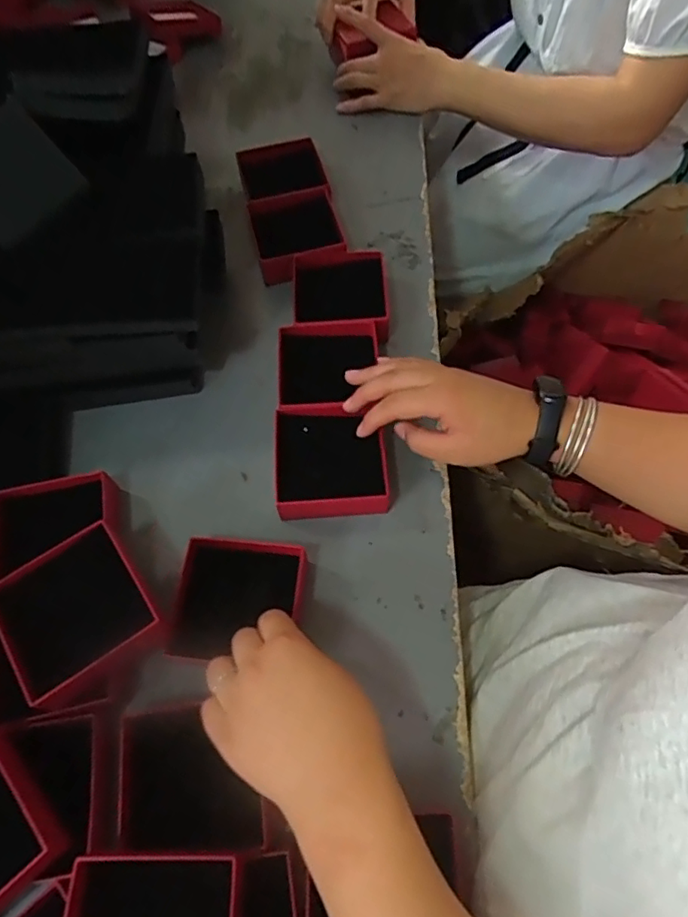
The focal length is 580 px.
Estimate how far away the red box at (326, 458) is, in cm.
47.5
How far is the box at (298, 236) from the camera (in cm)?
59.1
